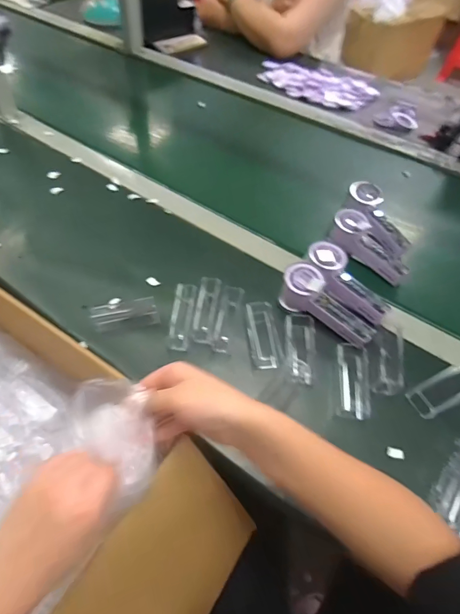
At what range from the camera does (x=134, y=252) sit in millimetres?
635

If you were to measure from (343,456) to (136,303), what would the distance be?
0.38 m

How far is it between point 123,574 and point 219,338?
0.30 metres

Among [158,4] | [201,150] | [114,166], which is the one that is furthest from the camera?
[158,4]

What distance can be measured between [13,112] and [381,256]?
35.20 inches

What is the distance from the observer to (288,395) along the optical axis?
0.51 metres

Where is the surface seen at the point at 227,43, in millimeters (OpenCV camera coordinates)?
(-20, -809, 1226)

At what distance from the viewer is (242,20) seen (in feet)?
3.81

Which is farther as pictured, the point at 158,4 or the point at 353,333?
the point at 158,4

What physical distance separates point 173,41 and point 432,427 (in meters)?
1.20

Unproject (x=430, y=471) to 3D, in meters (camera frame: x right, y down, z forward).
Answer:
(0.238, 0.201, 0.458)

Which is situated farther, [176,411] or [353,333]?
[353,333]

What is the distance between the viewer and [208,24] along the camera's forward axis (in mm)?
1262

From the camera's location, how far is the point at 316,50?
1.33m

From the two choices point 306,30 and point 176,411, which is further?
point 306,30

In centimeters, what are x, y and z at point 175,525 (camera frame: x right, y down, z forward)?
(-6.1, 24.1, 38.2)

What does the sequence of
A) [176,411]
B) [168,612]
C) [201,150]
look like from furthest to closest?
1. [201,150]
2. [168,612]
3. [176,411]

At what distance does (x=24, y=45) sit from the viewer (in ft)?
3.94

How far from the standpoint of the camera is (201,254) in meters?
0.64

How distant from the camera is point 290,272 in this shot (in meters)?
0.56

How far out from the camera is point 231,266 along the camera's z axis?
62.6 cm

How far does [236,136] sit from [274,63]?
34.5cm

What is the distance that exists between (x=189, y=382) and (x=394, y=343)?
0.32m
